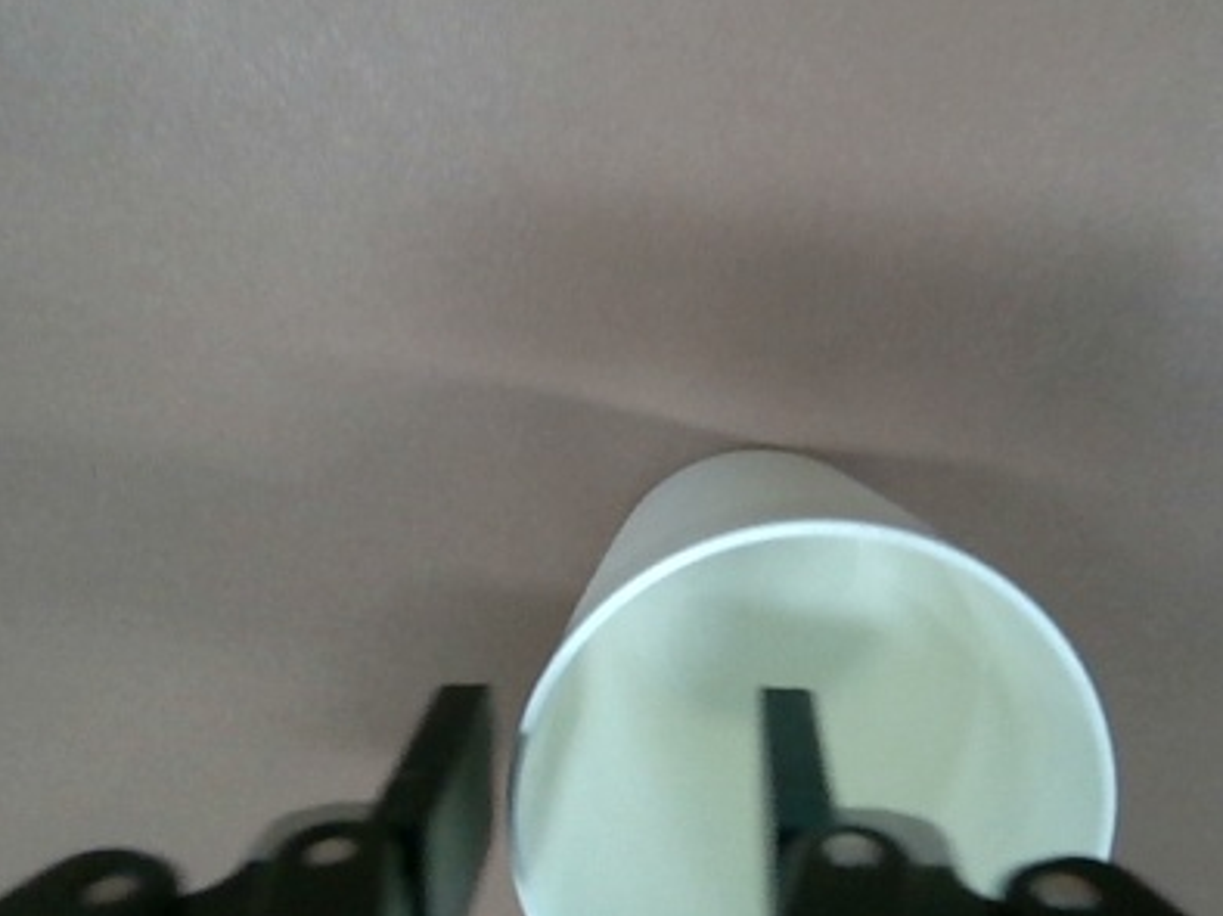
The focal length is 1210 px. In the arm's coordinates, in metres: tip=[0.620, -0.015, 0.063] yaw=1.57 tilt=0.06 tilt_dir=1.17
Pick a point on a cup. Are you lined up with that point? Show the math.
Cup: at (758, 569)
Where the gripper would land: (623, 659)
Error right in the picture ≈ 0.025 m
Error up in the picture ≈ 0.012 m
Picture right, in the arm's axes = (cos(yaw), sin(yaw)) = (cos(1.57), sin(1.57)) = (0.001, 1.000)
Picture up, in the arm's axes = (-sin(yaw), cos(yaw)) = (-1.000, 0.001)
Move = error right · picture right + error up · picture up = 0.025 · (0.001, 1.000) + 0.012 · (-1.000, 0.001) = (-0.012, 0.025) m
Target = tip + move = (0.620, -0.015) + (-0.012, 0.025) = (0.608, 0.010) m
Distance to move = √((-0.012)² + 0.025²) = 0.028 m
Lined up (within 0.02 m)? 0.028 ≥ 0.02, so no
